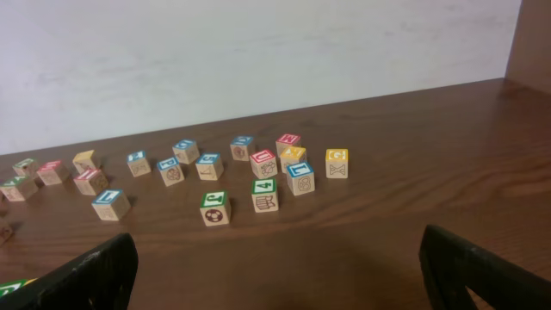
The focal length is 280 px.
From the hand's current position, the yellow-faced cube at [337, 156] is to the right.
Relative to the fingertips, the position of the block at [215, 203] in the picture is higher.
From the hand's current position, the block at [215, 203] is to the left.
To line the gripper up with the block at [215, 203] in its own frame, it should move 2.8 in to the left and 4.8 in down.
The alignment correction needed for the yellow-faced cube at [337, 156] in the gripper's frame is 3.5 in to the right and 3.7 in down.
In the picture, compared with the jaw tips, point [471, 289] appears lower.
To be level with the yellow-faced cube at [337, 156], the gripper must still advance 11.0 in.
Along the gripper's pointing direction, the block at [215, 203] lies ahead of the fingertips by 8.2 in.
